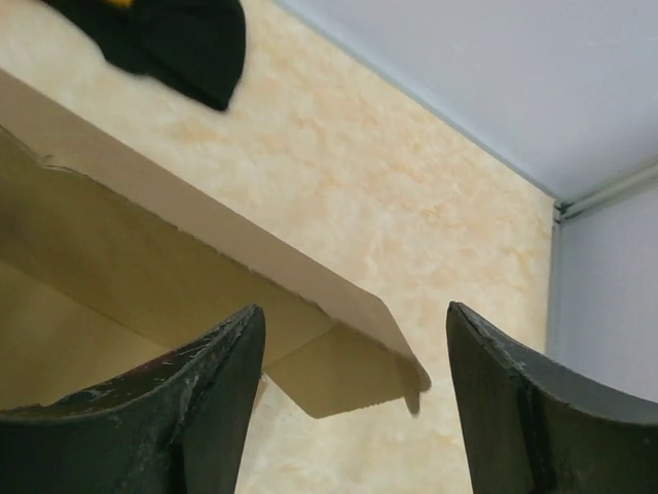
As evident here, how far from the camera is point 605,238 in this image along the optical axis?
68.7 centimetres

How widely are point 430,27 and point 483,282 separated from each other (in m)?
0.36

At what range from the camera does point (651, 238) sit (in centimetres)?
60.9

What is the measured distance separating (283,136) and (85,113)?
0.20 m

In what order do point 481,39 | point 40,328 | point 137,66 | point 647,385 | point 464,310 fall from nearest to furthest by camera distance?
point 464,310, point 40,328, point 137,66, point 647,385, point 481,39

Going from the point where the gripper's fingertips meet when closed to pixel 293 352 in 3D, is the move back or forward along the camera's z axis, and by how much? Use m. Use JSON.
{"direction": "forward", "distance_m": 0.110}

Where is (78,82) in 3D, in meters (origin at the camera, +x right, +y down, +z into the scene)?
(-0.242, -0.159, 0.452)

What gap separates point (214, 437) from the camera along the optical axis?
0.323 feet

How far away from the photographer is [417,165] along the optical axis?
622mm

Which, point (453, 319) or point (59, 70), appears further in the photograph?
point (59, 70)

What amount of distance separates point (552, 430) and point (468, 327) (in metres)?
0.05

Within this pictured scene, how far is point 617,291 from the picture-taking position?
24.42 inches

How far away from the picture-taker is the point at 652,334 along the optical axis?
21.32 inches

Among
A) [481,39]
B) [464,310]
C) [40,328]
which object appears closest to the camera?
[464,310]

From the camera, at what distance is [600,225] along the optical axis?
0.71m

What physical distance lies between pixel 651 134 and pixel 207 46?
0.63 m

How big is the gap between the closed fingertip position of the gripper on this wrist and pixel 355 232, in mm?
388

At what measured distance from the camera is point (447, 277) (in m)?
0.57

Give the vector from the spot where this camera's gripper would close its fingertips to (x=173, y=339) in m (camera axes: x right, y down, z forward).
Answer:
(-0.130, 0.051, 0.210)

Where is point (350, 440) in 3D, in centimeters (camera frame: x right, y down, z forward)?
(2.2, 19.4, 44.2)

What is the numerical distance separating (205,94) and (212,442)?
46.6 cm

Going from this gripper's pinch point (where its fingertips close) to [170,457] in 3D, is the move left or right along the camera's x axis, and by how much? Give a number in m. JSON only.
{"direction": "left", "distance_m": 0.036}

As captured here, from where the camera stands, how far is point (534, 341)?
60.4cm

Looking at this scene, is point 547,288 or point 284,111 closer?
point 284,111

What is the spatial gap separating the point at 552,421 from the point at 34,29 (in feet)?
1.81

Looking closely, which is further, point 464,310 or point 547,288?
point 547,288

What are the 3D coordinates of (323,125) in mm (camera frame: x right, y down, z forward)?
(-6, -155, 571)
